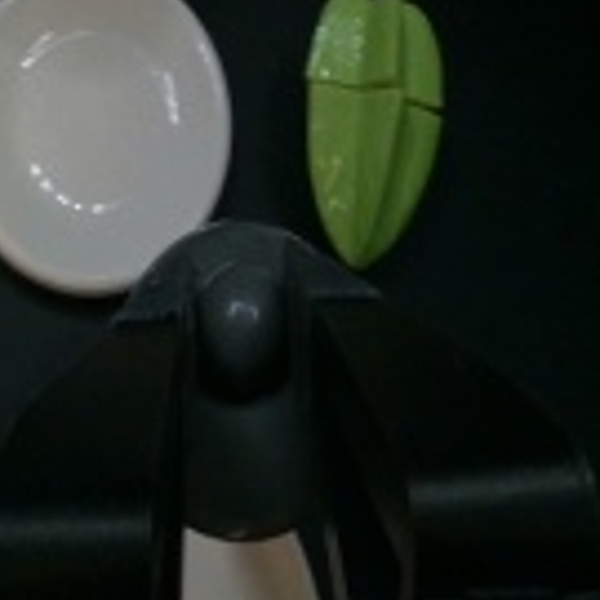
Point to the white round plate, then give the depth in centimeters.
100,117, 24.6 centimeters
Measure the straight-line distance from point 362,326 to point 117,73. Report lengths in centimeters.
approximately 17.6 centimeters
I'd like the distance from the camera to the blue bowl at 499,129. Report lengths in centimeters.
I don't see any blue bowl in this image.
